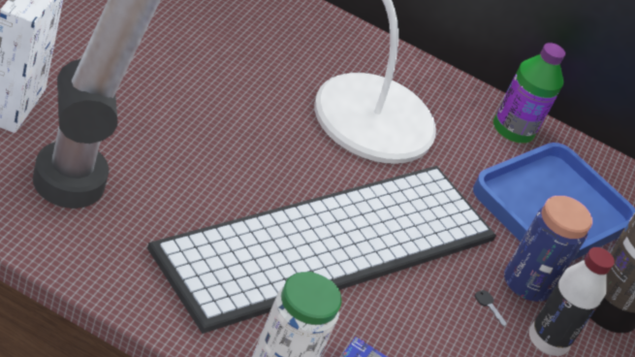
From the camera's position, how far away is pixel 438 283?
1553 mm

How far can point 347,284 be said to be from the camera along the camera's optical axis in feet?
4.911

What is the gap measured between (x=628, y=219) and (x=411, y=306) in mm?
387

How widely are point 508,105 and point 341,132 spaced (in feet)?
0.836

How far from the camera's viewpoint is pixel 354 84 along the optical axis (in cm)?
175.6

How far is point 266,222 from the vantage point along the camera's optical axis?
1.518 m

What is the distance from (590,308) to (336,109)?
442mm

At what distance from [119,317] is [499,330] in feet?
1.489

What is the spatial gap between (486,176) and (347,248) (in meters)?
0.269

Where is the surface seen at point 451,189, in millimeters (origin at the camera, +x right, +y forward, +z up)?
(172, 1663, -14)

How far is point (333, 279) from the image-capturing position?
1488mm

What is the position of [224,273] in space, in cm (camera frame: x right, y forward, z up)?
(-10.4, 144.2, -10.6)

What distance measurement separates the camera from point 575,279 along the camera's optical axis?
4.780ft

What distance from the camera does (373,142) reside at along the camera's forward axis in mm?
1681

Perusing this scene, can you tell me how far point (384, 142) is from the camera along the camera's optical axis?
1.687 m

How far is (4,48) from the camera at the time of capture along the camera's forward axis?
4.757 feet

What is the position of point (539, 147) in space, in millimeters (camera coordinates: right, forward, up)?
(304, 1768, 42)

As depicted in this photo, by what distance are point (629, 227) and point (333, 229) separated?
346 millimetres
